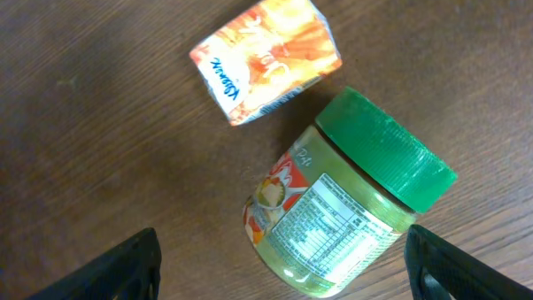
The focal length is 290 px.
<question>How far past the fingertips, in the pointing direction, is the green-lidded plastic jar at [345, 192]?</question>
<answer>Estimated 2.2 cm.</answer>
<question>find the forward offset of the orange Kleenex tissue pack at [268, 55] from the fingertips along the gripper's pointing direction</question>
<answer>9.4 cm.</answer>
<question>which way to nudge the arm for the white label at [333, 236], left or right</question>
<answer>Right, as far as I can tell.</answer>
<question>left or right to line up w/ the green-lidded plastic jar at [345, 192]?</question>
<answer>Confirmed: right.</answer>
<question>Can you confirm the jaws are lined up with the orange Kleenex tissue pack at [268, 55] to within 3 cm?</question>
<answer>Nope</answer>
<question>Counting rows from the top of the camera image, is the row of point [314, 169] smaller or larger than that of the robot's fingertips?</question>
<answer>The row number is smaller for point [314, 169].</answer>
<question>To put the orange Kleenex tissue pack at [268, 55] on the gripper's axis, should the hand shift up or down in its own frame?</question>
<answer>You'd move up.</answer>
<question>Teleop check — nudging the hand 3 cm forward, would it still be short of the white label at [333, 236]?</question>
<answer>Nope</answer>
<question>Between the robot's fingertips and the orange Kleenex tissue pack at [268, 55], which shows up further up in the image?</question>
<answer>In the image, the orange Kleenex tissue pack at [268, 55] appears further up.</answer>
